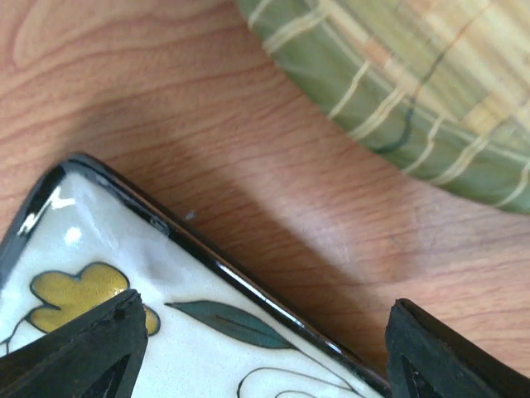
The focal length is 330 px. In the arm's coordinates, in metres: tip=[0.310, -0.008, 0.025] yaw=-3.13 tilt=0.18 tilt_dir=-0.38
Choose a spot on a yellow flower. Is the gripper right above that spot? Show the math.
Yellow flower: at (67, 294)
Where the gripper would land: (269, 307)
Offset right in the image ≈ -0.071 m
Offset up in the image ≈ -0.006 m (measured in the arm's xy plane; from this camera angle, the point appears above the landing spot)
Image right, in the arm's axes = (cos(yaw), sin(yaw)) = (cos(-3.13), sin(-3.13)) = (-1.000, -0.012)
Image up, in the arm's axes = (-sin(yaw), cos(yaw)) = (0.012, -1.000)
Move = offset right · image right + offset up · image up = -0.071 · (-1.000, -0.012) + (-0.006) · (0.012, -1.000) = (0.071, 0.007) m
New position = tip + move = (0.310, -0.008) + (0.071, 0.007) = (0.381, -0.001) m
Distance to move = √(0.071² + 0.007²) = 0.071 m
Lined up (within 0.02 m)? 0.071 ≥ 0.02, so no
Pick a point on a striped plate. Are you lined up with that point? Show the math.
Striped plate: at (424, 79)
Where the gripper would land: (269, 307)
Offset right in the image ≈ 0.032 m
Offset up in the image ≈ 0.063 m
Image right, in the arm's axes = (cos(yaw), sin(yaw)) = (cos(-3.13), sin(-3.13)) = (-1.000, -0.012)
Image up, in the arm's axes = (-sin(yaw), cos(yaw)) = (0.012, -1.000)
Move = offset right · image right + offset up · image up = 0.032 · (-1.000, -0.012) + 0.063 · (0.012, -1.000) = (-0.031, -0.063) m
New position = tip + move = (0.310, -0.008) + (-0.031, -0.063) = (0.279, -0.071) m
Distance to move = √((-0.031)² + (-0.063)²) = 0.070 m
Lined up (within 0.02 m)? 0.070 ≥ 0.02, so no
